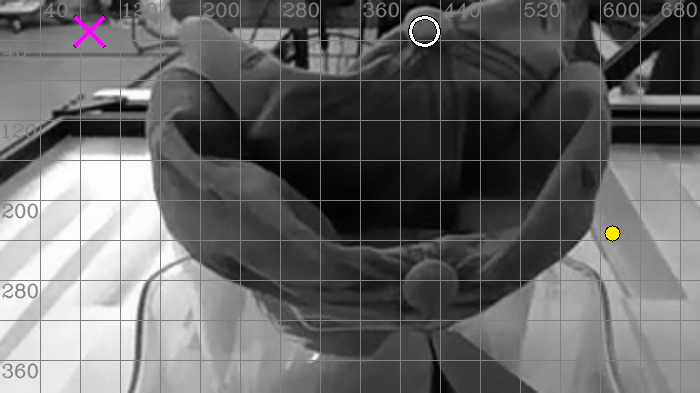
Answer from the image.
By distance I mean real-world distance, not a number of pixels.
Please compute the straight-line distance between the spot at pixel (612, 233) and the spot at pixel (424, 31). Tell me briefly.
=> They're about 0.338 metres apart.
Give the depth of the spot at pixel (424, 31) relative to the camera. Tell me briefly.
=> Close to 0.264 metres.
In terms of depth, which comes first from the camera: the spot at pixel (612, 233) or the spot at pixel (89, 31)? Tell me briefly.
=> Should be the spot at pixel (612, 233).
